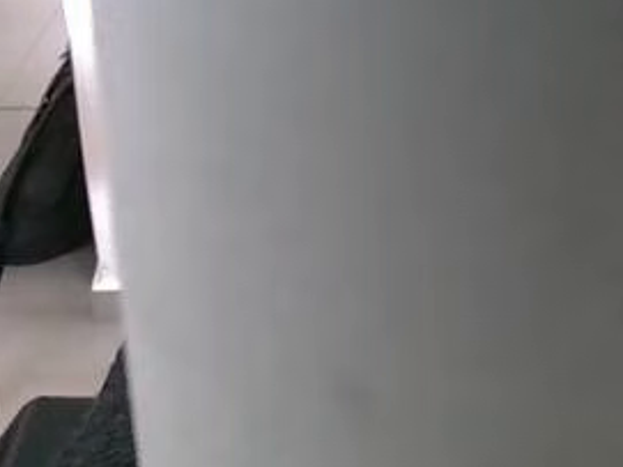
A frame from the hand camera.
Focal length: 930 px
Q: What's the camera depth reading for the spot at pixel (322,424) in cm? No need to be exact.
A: About 6 centimetres
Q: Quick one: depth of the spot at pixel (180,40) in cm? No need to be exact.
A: About 5 centimetres
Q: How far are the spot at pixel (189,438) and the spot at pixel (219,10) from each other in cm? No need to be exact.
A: About 3 centimetres
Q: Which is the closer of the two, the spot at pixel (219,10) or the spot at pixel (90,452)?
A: The spot at pixel (219,10)
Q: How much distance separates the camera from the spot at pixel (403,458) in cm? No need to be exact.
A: About 6 centimetres
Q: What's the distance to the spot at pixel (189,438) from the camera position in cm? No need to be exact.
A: About 6 centimetres
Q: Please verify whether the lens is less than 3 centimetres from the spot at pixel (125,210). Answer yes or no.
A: No
